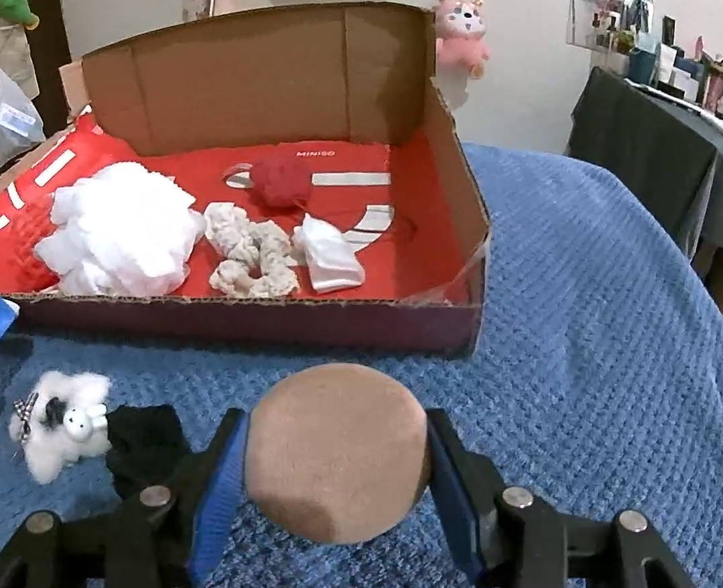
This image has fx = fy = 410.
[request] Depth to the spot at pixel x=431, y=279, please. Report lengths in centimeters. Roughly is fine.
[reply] 22cm
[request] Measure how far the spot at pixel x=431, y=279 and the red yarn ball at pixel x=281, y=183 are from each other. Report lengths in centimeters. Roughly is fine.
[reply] 12cm
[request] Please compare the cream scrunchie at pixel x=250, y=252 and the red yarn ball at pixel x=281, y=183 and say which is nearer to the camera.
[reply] The cream scrunchie
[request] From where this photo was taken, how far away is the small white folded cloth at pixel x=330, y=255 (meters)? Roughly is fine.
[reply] 0.21m
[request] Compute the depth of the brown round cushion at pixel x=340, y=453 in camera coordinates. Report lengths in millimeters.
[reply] 103mm
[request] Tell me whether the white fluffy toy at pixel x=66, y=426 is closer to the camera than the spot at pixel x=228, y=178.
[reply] Yes
